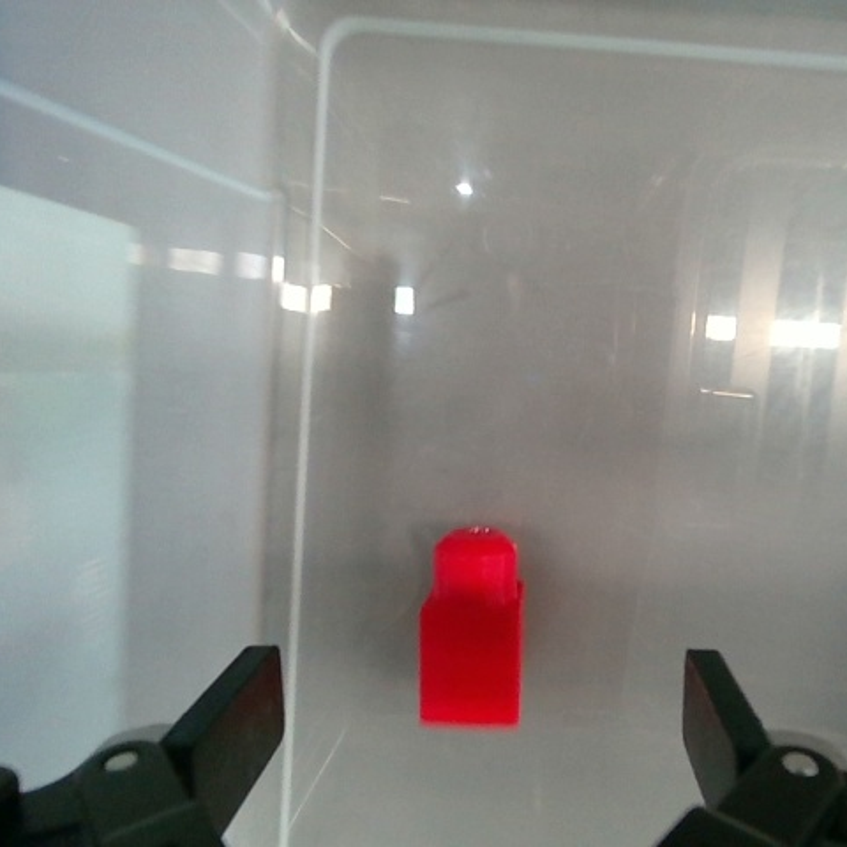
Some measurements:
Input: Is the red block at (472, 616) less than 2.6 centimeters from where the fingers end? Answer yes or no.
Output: No
